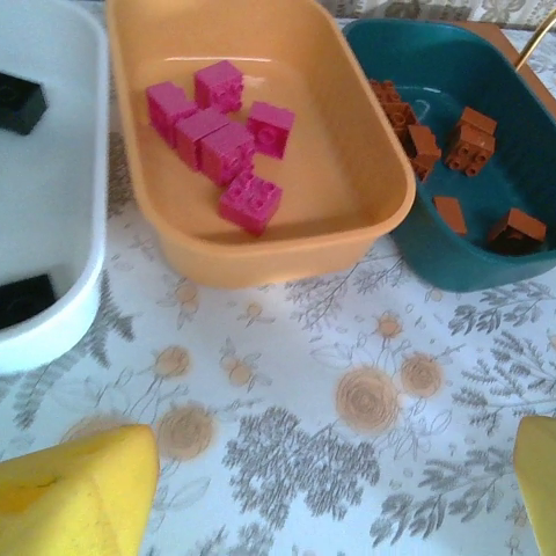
Looking through the camera, the dark teal tray at pixel (445,70) is about 427 mm away.
The physical width of the pink brick at pixel (270,122) comes out to 29 mm.
Measured from the camera, the farther of the white tray at pixel (28,211) and the pink brick at pixel (270,122) is the pink brick.
